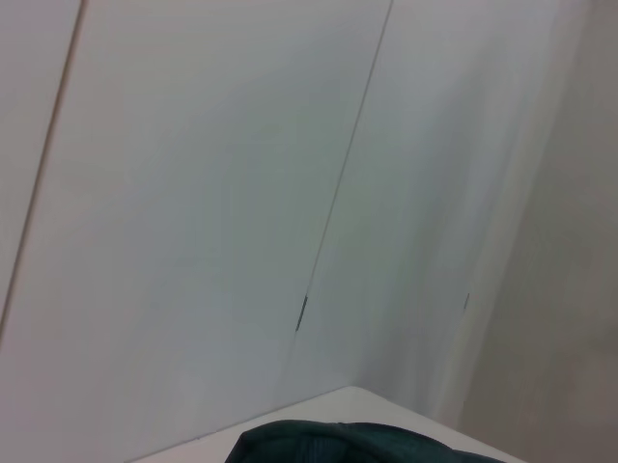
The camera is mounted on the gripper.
Euclidean distance point (613, 58) to point (128, 262) (meters) = 1.459
direct distance point (447, 345)–point (333, 367) (meters) = 0.537
farther object (point (532, 54) | point (40, 337)) = point (532, 54)
depth at point (613, 58) (meters) = 1.481
more distant: point (447, 345) or point (517, 326) = point (517, 326)
